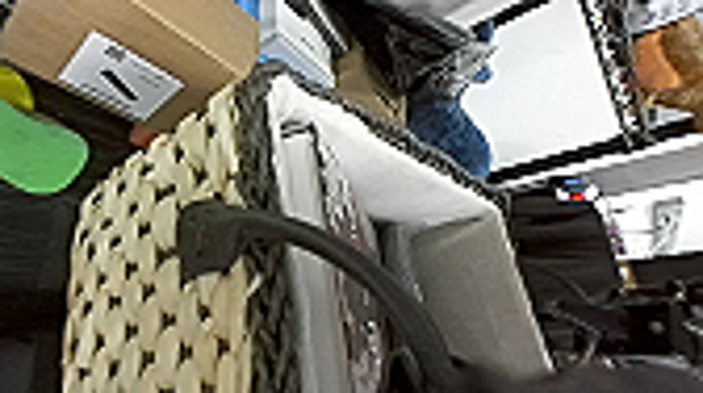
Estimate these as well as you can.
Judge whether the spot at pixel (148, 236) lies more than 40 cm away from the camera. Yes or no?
no
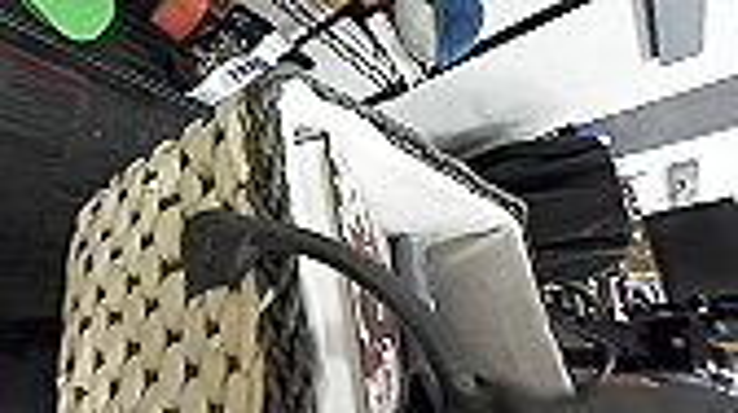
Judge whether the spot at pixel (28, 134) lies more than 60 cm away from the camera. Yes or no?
no
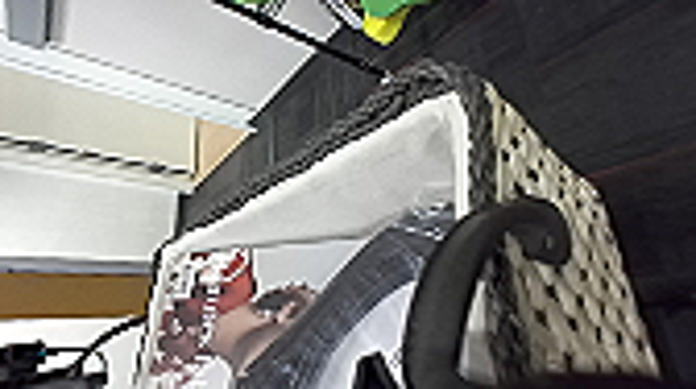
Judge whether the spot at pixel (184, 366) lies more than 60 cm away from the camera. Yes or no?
no
